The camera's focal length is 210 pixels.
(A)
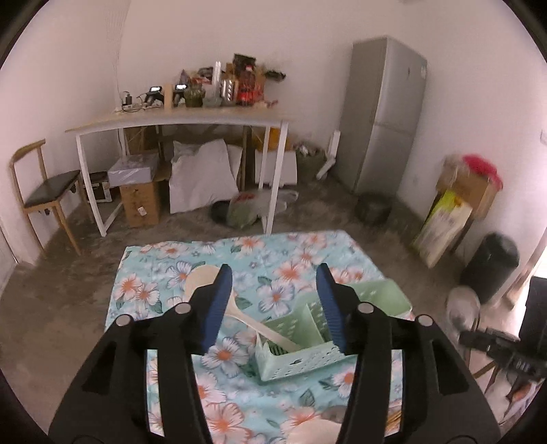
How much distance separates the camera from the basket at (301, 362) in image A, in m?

0.19 m

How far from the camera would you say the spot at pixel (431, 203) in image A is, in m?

1.67 m

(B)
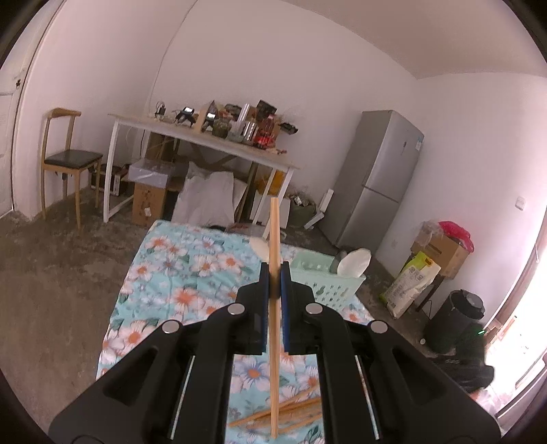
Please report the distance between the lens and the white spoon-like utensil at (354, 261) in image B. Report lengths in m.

0.34 m

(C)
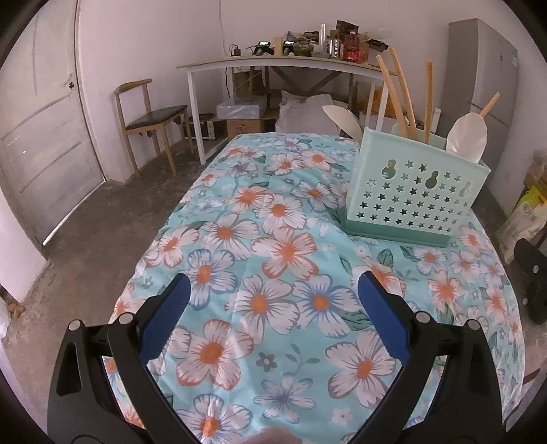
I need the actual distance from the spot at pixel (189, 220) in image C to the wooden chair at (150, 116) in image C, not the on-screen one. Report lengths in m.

1.38 m

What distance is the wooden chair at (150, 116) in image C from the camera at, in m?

1.16 m

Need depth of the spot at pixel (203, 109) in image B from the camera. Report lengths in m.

1.22 m

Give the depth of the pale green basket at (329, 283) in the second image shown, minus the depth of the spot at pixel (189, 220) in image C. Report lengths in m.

0.08 m

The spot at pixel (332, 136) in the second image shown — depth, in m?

2.33 m

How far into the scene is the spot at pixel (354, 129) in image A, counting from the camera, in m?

1.86 m

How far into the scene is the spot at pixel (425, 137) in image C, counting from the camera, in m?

0.16 m

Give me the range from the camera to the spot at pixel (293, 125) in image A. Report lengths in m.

2.03 m

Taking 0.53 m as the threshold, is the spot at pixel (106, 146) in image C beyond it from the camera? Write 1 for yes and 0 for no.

1

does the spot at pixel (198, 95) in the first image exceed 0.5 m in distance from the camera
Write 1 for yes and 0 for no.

1

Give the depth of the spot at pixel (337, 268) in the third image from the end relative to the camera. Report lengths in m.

0.43 m

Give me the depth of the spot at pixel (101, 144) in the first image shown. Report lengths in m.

1.43 m

